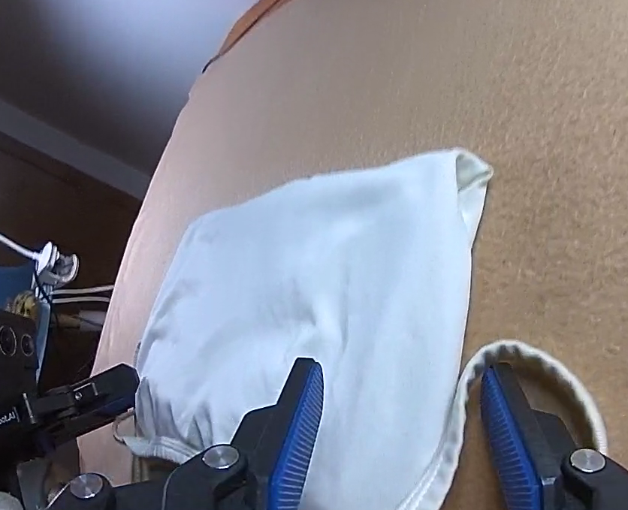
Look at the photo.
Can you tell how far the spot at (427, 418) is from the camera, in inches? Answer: 4.5
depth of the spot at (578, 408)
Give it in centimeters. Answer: 9.5
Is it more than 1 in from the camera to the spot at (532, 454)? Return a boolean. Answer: true
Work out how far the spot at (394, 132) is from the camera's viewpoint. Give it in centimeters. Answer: 19.3
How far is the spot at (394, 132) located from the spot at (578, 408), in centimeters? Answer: 13.7
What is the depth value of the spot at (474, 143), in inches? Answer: 6.1
